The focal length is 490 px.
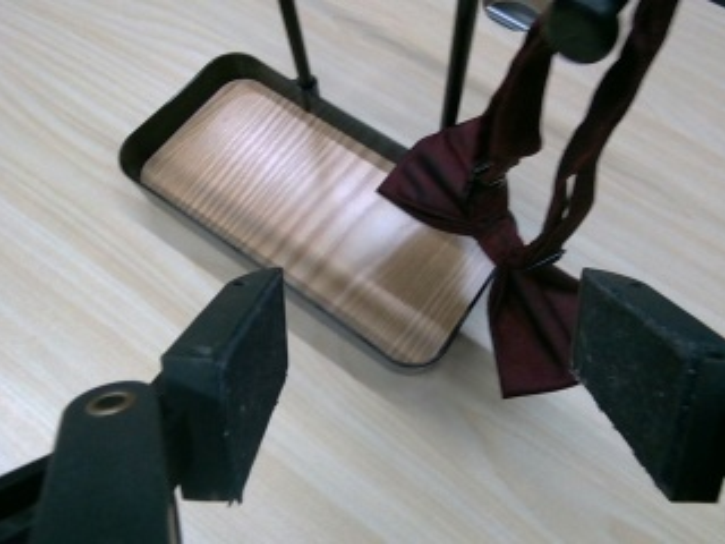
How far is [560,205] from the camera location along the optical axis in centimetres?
14.8

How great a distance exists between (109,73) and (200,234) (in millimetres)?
143

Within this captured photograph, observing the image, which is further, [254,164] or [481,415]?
[254,164]

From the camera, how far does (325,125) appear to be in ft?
0.967

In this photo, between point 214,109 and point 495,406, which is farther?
point 214,109

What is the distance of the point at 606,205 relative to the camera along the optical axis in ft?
0.925

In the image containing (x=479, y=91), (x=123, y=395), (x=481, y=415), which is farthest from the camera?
(x=479, y=91)

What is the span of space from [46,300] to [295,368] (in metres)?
0.140

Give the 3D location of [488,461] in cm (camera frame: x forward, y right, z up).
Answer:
(23.4, 6.1, -9.1)

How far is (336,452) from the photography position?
0.238m

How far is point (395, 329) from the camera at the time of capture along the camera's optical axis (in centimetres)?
25.2

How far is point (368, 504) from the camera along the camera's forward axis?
9.01 inches

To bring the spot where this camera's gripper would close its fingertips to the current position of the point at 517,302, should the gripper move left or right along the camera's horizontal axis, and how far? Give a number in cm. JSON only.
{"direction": "right", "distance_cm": 4.5}

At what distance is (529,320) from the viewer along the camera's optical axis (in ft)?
0.606

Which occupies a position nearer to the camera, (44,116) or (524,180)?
(524,180)

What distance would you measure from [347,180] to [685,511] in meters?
0.238

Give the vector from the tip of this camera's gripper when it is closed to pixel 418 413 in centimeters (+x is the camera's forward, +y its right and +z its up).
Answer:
(13.1, 1.3, -6.4)

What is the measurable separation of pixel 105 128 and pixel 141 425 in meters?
0.301

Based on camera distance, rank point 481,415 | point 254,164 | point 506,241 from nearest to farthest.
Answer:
point 506,241, point 481,415, point 254,164

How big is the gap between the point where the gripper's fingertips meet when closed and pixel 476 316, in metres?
0.156

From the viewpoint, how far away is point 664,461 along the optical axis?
0.070 metres

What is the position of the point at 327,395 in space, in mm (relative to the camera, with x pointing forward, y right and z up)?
(248, -17, -62)

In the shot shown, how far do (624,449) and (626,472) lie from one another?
1.0 centimetres

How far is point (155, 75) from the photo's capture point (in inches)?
12.81

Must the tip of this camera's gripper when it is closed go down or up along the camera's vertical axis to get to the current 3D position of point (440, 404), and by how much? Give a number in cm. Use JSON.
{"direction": "down", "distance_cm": 6.0}

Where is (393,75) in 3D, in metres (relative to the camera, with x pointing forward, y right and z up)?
(0.321, 0.020, 0.128)

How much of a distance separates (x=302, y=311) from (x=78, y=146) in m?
0.176
